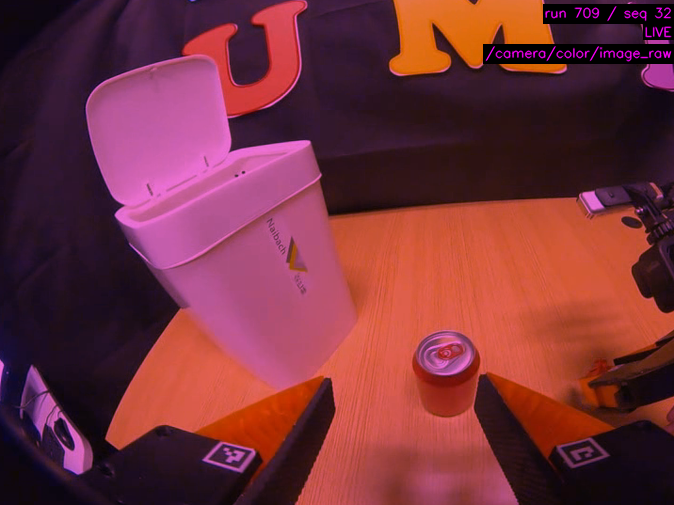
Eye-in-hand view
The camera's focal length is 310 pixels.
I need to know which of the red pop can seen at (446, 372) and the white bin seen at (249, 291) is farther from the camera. white bin
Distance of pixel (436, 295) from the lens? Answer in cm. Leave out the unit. 41.9
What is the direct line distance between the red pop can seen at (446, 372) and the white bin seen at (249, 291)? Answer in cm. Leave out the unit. 18.4
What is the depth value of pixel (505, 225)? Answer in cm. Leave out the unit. 52.1
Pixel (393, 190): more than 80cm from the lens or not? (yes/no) No
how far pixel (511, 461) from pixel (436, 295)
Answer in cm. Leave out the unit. 35.9
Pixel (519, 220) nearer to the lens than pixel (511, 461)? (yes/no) No
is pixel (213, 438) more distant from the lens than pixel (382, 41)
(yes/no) No
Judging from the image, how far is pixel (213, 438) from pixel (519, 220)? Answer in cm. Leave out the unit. 62.1
